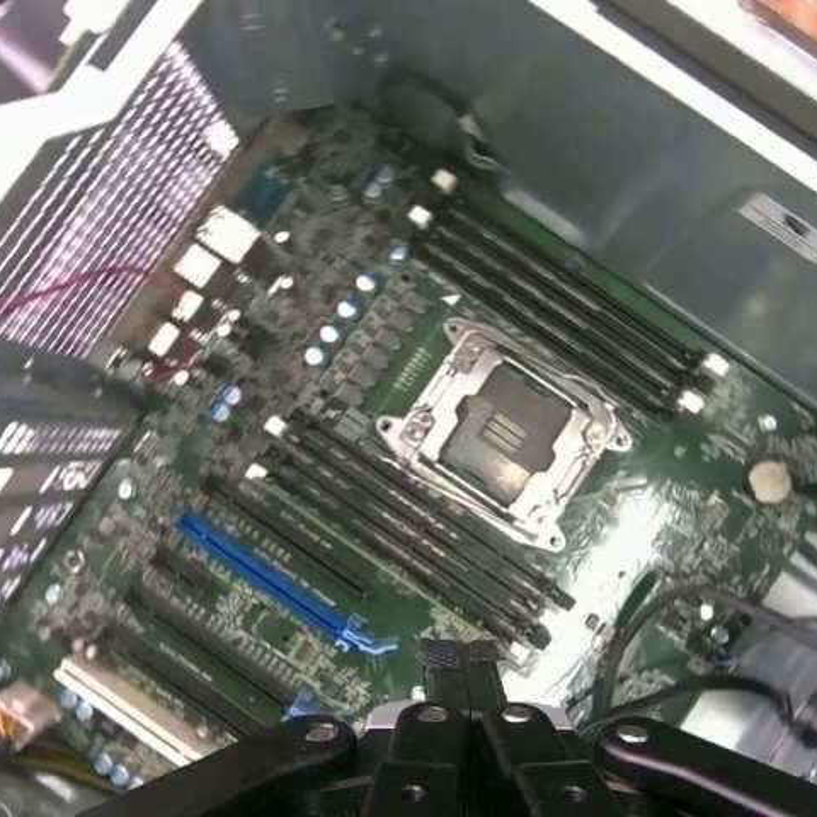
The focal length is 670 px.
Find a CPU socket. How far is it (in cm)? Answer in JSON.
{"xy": [502, 433], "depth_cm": 31.0}
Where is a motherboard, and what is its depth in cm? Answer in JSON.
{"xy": [422, 426], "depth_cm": 30.8}
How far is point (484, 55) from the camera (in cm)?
21.5
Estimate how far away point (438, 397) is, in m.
0.308
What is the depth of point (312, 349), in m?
0.305
